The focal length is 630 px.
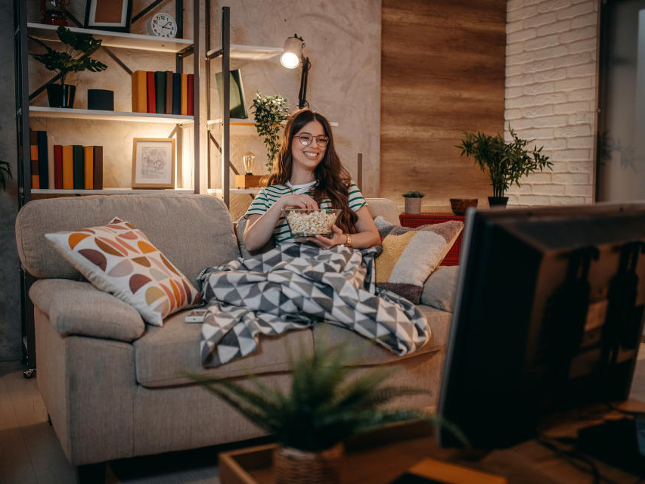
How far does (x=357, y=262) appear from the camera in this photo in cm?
238

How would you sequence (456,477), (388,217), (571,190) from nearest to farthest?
(456,477)
(388,217)
(571,190)

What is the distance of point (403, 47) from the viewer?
4.28 metres

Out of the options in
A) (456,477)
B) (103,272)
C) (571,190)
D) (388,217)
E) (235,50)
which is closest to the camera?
(456,477)

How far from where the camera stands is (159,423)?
189 cm

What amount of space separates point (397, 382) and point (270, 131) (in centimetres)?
175

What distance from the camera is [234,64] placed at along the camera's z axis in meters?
3.74

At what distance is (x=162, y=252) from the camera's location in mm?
2426

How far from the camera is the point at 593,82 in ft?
13.2

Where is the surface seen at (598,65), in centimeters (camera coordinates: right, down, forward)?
(174, -111, 400)

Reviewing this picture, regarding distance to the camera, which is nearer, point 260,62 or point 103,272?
point 103,272

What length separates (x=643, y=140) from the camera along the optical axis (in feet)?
12.4

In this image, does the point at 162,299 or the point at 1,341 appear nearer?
the point at 162,299

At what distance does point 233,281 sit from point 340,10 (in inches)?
95.4

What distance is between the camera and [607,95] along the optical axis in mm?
3979

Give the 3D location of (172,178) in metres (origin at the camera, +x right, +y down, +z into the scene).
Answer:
(-0.81, -0.34, 3.39)

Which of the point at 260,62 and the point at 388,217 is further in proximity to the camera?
the point at 260,62

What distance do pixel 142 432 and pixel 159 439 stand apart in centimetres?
6

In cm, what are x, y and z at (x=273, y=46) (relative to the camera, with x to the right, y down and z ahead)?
(-30, -118, 380)

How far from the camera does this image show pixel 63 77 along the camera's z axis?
9.98 ft

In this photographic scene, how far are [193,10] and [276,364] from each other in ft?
7.67

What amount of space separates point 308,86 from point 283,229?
64.5 inches

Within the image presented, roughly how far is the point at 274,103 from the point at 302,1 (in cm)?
83
